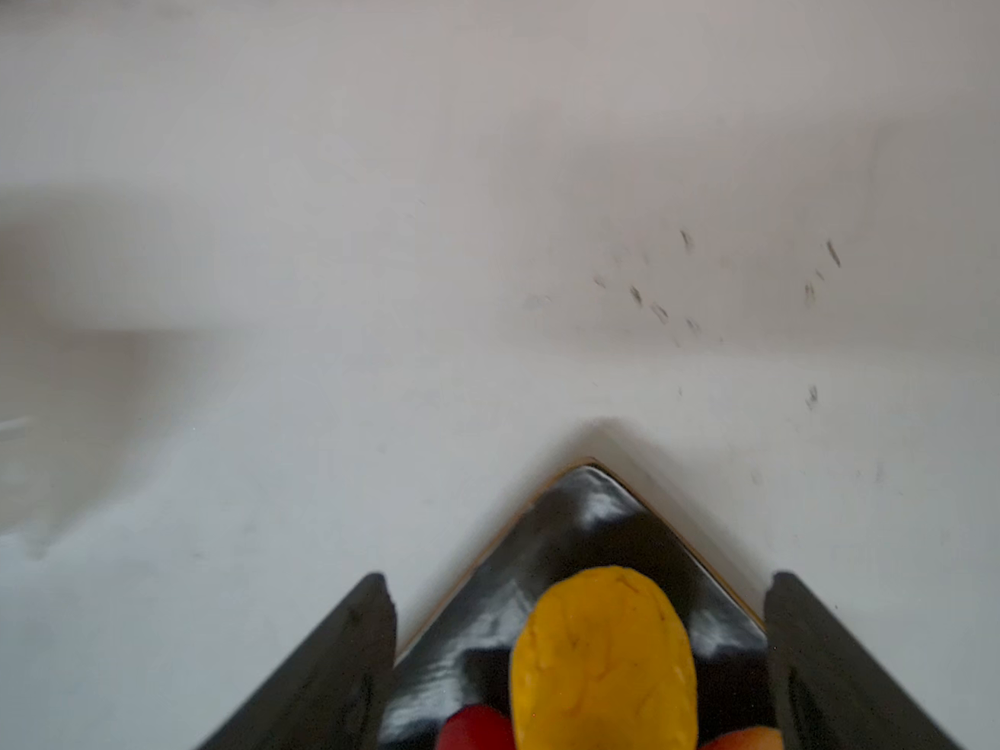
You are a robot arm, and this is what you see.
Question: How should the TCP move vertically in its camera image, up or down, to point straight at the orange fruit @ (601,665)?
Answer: Down.

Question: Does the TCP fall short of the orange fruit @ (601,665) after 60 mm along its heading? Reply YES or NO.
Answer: NO.

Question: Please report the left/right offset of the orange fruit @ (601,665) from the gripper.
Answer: Right 9 mm.

